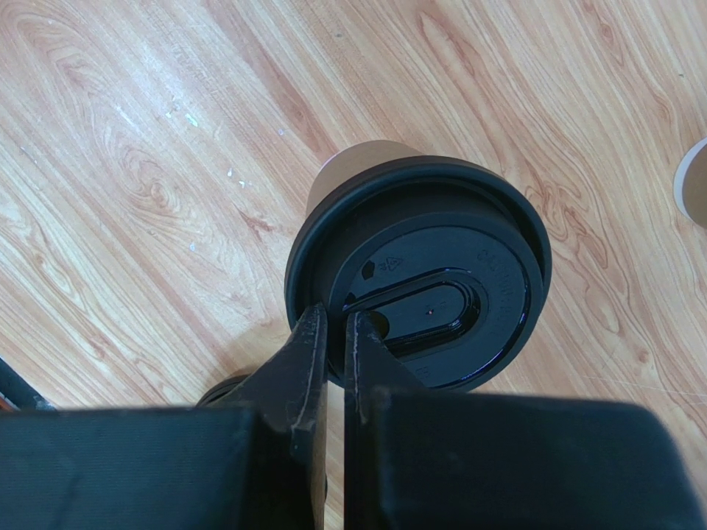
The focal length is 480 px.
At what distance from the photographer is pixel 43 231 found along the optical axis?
296mm

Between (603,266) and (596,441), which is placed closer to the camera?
(596,441)

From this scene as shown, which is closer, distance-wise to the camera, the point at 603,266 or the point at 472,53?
the point at 472,53

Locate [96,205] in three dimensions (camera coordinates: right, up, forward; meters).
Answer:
(-0.163, 0.038, 0.293)

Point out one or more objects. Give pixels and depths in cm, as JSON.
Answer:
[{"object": "round black plastic lid", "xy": [420, 290], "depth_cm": 14.5}]

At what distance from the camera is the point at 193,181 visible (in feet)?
0.964

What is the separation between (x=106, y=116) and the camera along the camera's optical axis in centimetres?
27.8

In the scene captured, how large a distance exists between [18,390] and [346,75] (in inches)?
12.59

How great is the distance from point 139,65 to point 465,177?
8.79 inches

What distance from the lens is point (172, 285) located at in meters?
0.313

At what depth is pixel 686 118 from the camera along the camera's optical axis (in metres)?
0.305

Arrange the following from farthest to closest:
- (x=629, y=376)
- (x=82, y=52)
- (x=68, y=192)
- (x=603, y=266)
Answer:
(x=629, y=376) > (x=603, y=266) > (x=68, y=192) > (x=82, y=52)

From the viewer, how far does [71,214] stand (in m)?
0.294

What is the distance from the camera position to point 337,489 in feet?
1.214

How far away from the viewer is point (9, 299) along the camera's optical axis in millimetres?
308

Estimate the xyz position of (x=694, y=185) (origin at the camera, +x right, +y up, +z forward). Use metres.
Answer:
(0.208, 0.049, 0.296)

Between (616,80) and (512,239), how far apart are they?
8.60 inches
